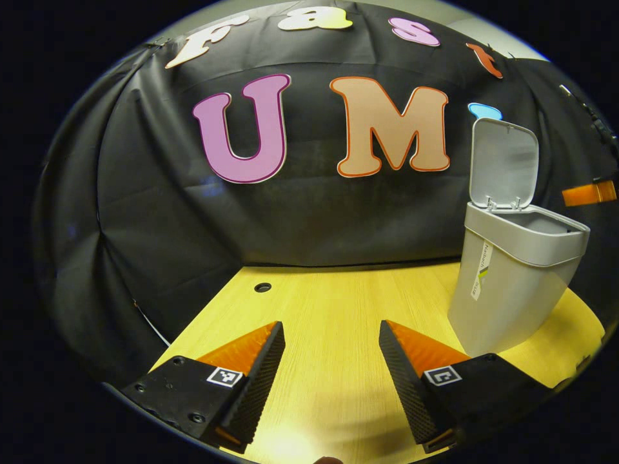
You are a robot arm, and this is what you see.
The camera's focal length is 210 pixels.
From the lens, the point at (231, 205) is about 519 mm away.
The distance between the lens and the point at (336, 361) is 289 mm.
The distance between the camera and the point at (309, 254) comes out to 579 mm.
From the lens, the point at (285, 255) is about 593 mm away.
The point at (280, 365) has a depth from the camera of 293 mm.
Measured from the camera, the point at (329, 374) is 261 mm away.
